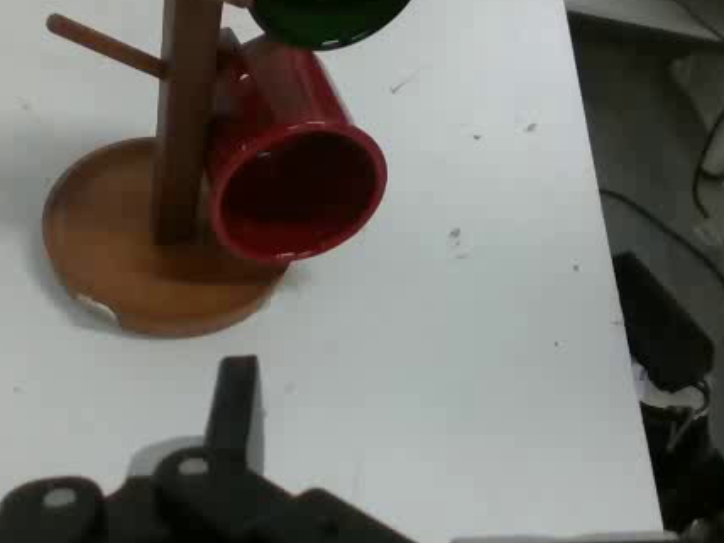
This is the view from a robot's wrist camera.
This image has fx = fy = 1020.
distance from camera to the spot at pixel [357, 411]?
Estimated at 56.9 cm.
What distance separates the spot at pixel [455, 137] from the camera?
That's 73.3 cm.
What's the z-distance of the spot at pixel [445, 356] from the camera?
60.7 cm, roughly.
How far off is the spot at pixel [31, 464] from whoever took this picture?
Somewhere near 50.6 cm.
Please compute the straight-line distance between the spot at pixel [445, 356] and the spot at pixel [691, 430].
Estimated: 73.1 cm.
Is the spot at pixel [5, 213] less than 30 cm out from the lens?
Nope
